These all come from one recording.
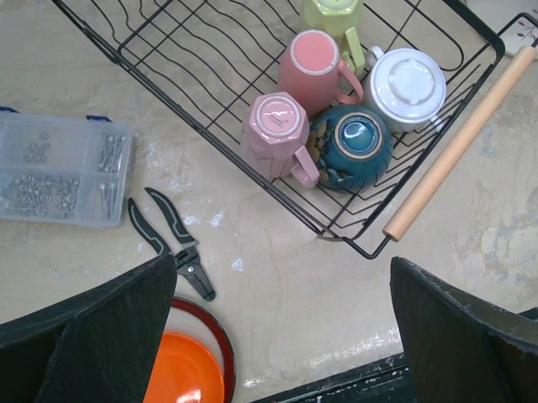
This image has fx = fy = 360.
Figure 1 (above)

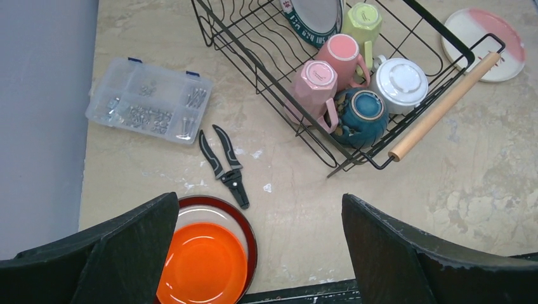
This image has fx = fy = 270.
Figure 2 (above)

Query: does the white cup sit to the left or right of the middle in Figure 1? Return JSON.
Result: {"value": "right"}
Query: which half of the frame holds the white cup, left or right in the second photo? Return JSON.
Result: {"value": "right"}
